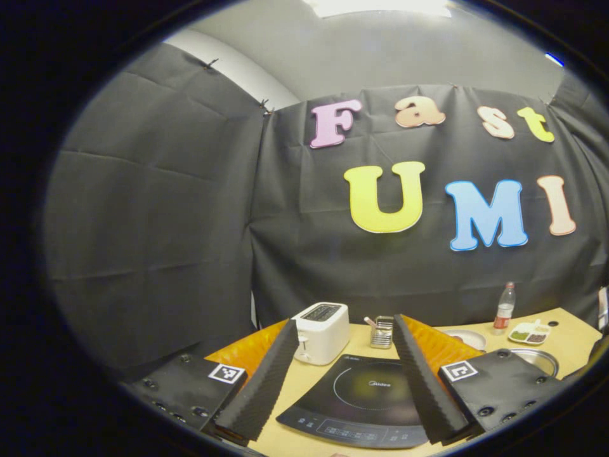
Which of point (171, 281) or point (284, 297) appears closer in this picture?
point (171, 281)

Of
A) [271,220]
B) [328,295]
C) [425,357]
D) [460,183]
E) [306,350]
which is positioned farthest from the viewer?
[271,220]

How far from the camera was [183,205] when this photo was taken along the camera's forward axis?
728 millimetres

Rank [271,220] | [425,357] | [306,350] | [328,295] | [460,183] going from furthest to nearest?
[271,220]
[328,295]
[460,183]
[306,350]
[425,357]

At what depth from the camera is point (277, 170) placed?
106.2 centimetres

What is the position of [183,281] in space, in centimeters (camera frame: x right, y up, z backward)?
(-49.5, -23.1, -68.5)

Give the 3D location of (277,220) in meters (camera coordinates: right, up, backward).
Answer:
(-0.136, 0.045, -1.003)

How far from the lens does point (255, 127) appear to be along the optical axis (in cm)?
112.1

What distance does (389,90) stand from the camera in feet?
2.742

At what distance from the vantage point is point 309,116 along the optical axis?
3.459ft

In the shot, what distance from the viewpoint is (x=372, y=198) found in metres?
0.813

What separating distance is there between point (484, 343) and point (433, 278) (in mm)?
372

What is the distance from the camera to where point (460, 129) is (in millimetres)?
633

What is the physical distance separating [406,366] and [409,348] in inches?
0.61

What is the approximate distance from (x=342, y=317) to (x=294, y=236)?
48.8 centimetres

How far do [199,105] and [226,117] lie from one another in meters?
0.203

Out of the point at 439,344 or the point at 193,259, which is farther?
the point at 193,259

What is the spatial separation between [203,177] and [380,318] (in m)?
0.996

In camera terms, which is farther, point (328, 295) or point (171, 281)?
point (328, 295)

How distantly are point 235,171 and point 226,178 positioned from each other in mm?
78

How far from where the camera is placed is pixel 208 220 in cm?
83.3

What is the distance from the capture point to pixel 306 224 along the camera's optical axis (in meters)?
0.944

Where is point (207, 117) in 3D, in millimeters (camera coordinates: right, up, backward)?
(-524, 630, -800)
